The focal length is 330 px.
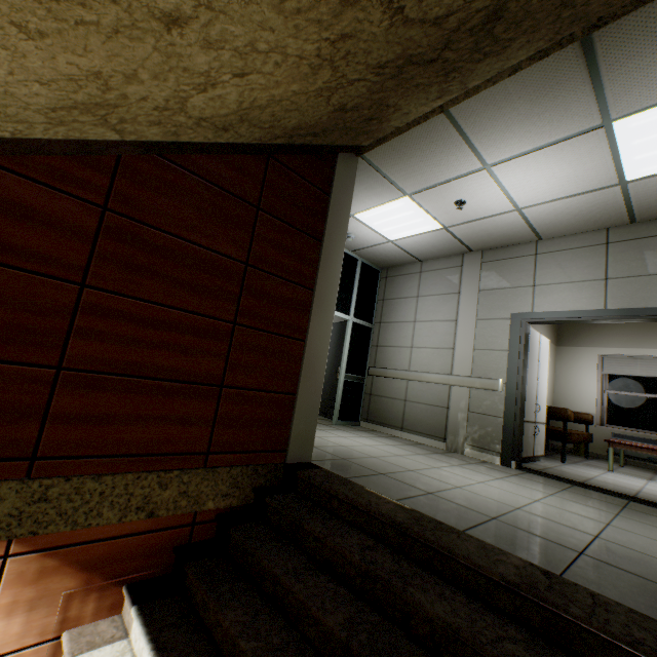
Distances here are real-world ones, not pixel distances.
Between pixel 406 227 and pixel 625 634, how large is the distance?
4.74 m

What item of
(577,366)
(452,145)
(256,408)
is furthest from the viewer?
(577,366)

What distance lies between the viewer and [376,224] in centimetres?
516

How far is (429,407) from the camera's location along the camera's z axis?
5.55 m

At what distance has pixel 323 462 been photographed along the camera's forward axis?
316 cm

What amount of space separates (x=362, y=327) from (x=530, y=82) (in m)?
4.59

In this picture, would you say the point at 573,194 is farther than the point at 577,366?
No

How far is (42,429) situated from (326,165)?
3101 millimetres

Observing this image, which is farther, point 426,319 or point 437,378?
point 426,319

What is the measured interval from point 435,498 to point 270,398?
5.10ft

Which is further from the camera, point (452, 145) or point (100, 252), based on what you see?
point (452, 145)

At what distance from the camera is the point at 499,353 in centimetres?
495

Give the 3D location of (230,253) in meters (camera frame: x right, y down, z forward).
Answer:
(-0.78, -0.60, 2.61)

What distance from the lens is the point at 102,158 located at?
2041 millimetres

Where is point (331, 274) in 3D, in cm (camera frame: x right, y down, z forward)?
(3, -54, 331)

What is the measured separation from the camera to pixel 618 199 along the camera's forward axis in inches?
147

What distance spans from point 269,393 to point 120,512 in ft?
4.14

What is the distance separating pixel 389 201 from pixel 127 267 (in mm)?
3474

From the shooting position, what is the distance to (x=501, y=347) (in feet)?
16.2

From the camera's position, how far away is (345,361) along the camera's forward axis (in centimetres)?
626

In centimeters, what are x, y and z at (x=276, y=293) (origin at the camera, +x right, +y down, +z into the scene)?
(-46, -31, 290)

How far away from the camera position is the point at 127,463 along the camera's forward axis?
6.95ft

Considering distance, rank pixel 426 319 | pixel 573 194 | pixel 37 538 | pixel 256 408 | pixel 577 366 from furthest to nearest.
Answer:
pixel 577 366, pixel 426 319, pixel 573 194, pixel 256 408, pixel 37 538
